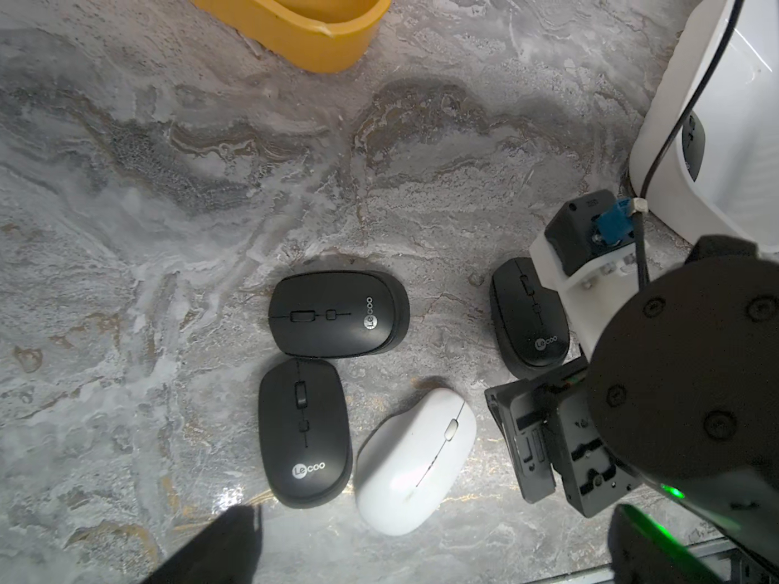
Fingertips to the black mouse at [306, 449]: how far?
17.6 centimeters
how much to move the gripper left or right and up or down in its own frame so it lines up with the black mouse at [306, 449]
left 8.5 centimeters and down 9.5 centimeters
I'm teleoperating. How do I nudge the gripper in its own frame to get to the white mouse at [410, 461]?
left 1.8 centimeters, down 11.7 centimeters and forward 13.3 centimeters
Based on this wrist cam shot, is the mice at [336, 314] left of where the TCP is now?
yes
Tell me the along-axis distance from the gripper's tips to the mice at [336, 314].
16.5 centimeters
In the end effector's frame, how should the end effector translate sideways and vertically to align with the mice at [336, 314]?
left 6.7 centimeters and down 2.4 centimeters
